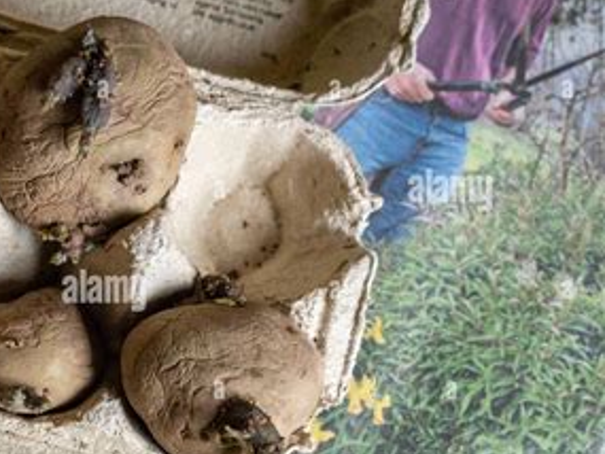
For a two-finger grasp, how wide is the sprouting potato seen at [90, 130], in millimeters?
It measures about 52 mm.
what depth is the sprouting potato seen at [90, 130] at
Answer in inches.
It's 16.3 in away.
